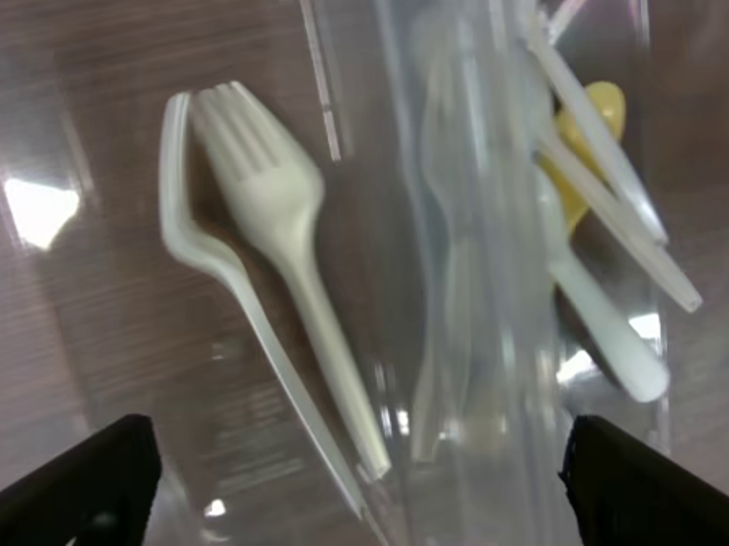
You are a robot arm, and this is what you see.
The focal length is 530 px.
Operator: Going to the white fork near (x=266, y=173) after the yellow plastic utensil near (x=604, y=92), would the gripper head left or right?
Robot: Left.
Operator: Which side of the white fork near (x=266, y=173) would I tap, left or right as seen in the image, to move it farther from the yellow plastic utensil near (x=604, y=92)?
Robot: Right.
